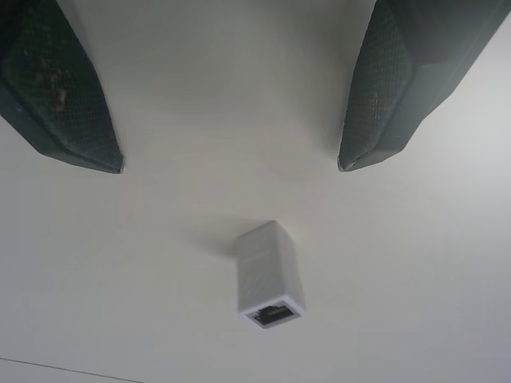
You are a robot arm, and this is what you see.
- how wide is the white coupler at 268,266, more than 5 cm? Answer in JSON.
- {"value": false}
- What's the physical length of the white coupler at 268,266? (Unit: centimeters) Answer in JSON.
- {"value_cm": 3.7}
